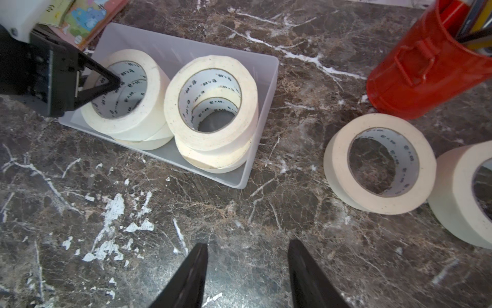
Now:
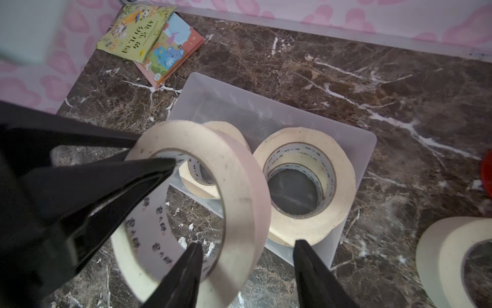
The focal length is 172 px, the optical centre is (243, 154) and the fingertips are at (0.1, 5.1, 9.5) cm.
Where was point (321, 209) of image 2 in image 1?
[231, 121]
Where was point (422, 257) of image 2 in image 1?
[326, 160]
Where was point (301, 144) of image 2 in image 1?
[212, 70]
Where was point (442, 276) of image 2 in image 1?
[335, 165]
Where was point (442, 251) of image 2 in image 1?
[334, 146]
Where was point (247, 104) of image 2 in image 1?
[171, 53]
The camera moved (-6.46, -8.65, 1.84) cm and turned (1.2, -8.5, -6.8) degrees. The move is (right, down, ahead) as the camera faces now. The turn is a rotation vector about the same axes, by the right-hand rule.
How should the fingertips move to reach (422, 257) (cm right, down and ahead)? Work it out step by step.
Match in image 1: (326, 160)
Lens distortion: small, but non-square pixels can throw off triangulation
Depth ≈ 20.5 cm
Right of the camera ≈ 21.3 cm
Down from the camera ≈ 11.4 cm
From the fingertips = (right, down, depth) − fingertips = (21.3, 11.4, 20.5) − (0.1, 5.1, 9.5) = (21.2, 6.3, 11.0) cm
Would closing now pinch that exact spot? no
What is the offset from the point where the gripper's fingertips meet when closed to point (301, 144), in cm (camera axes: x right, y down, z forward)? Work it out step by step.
Match in image 1: (212, 70)
Lens distortion: small, but non-square pixels can throw off triangulation
Depth ≈ 20.8 cm
Right of the camera = (x − centre x) × depth / focal length = (301 − 243) × 20.8 / 172 = 7.0 cm
Down from the camera = (y − centre y) × depth / focal length = (144 − 154) × 20.8 / 172 = -1.2 cm
From the fingertips = (right, down, depth) − fingertips = (7.0, -1.2, 20.8) − (0.1, 5.1, 9.5) = (6.9, -6.3, 11.3) cm
Would closing now pinch that exact spot? no
